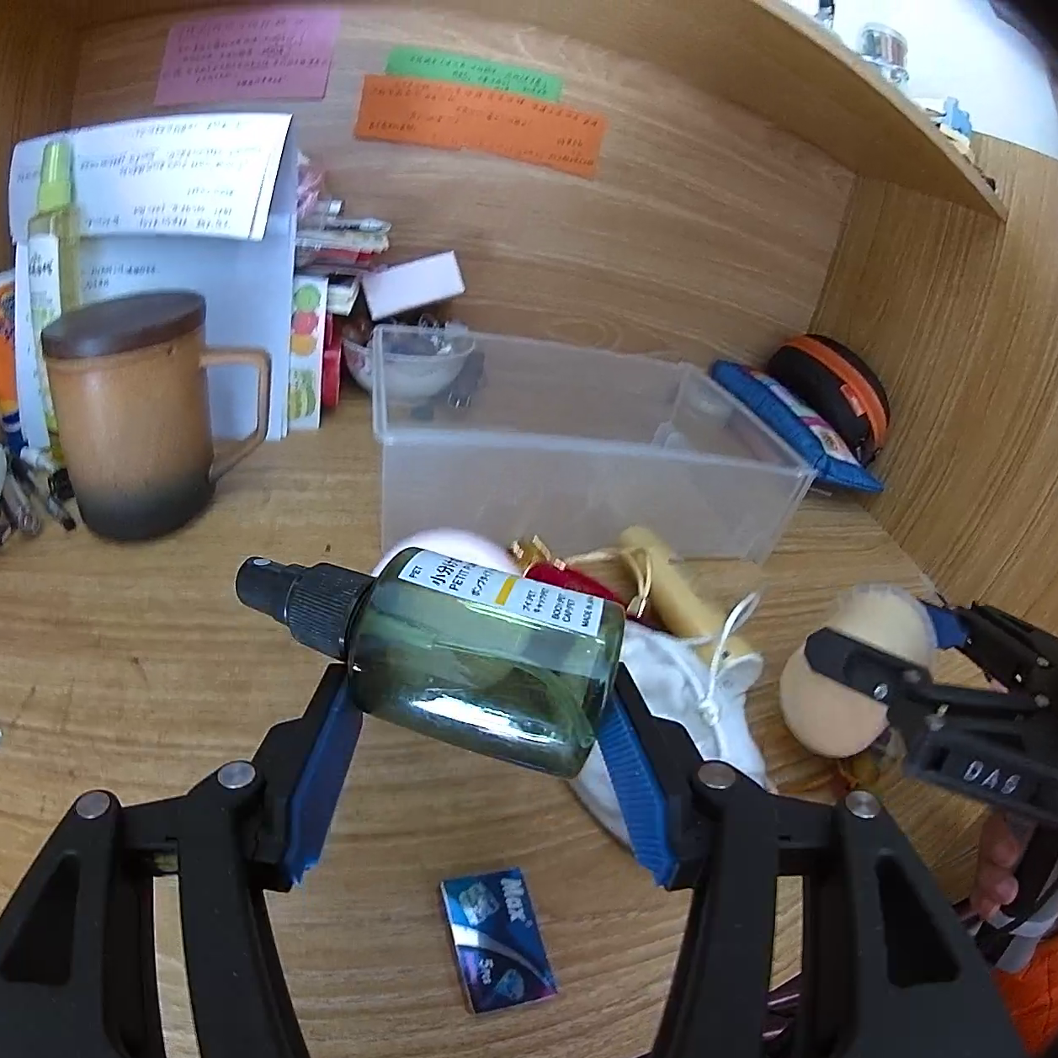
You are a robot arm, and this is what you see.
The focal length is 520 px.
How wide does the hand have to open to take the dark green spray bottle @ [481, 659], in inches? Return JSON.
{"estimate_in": 1.5}
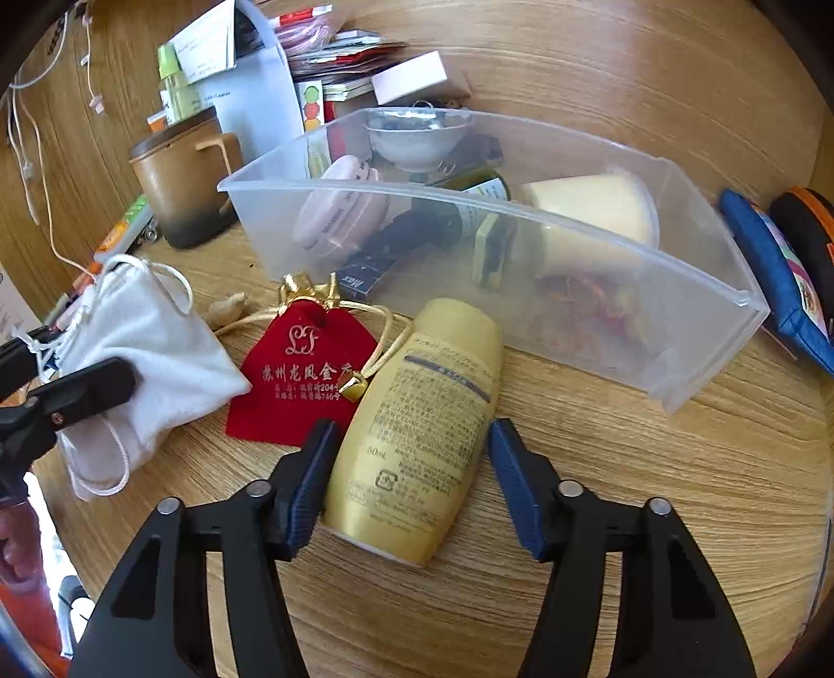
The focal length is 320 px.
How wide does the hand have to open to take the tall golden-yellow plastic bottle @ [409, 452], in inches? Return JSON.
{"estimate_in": 1.7}
